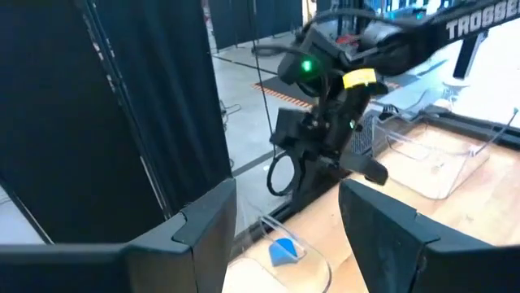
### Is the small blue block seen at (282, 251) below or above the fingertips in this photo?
The small blue block seen at (282, 251) appears below the fingertips in the photo.

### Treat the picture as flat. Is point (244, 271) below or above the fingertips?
In the picture, point (244, 271) is below the fingertips.

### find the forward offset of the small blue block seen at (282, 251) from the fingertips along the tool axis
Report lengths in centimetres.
Roughly 22.6 centimetres ahead of the tips.

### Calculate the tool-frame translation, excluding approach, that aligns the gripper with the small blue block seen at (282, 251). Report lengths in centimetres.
The gripper should go 2.0 centimetres to the right and 22.5 centimetres down.

